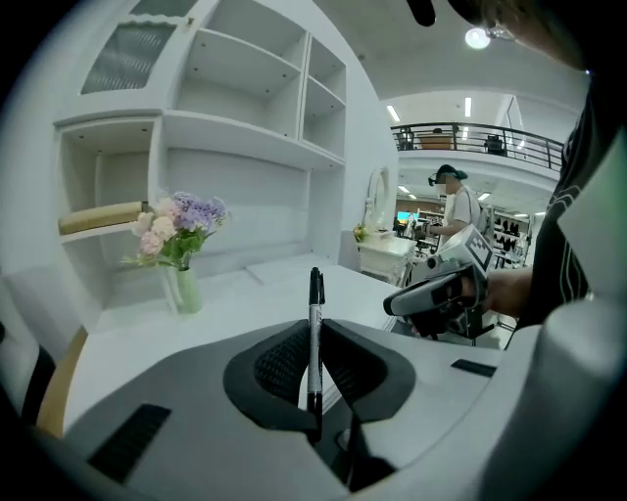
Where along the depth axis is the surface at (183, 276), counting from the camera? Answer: 12.2 in
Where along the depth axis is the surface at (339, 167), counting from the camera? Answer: 27.4 in
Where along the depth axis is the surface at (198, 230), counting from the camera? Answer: 11.1 in
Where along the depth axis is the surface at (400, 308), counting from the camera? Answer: 6.5 in
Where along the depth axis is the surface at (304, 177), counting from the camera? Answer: 32.6 in
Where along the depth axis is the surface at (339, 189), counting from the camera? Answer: 28.4 in
